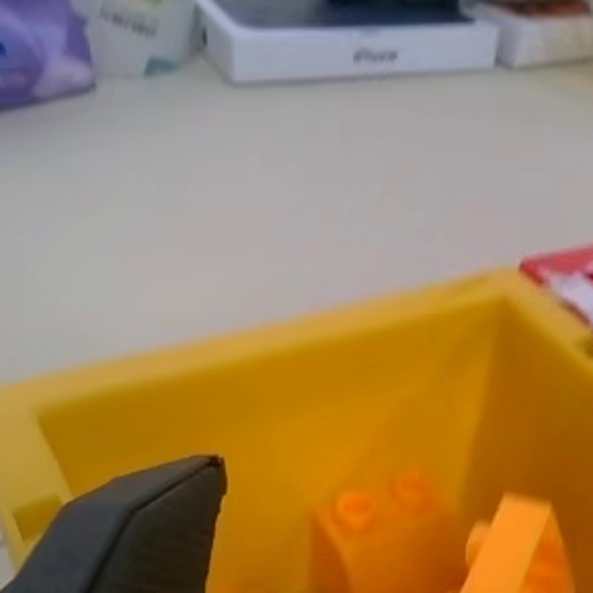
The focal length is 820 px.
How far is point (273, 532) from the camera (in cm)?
18.2
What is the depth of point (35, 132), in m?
0.383
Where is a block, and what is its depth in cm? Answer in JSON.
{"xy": [384, 546], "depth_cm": 18.1}
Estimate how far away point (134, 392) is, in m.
0.148
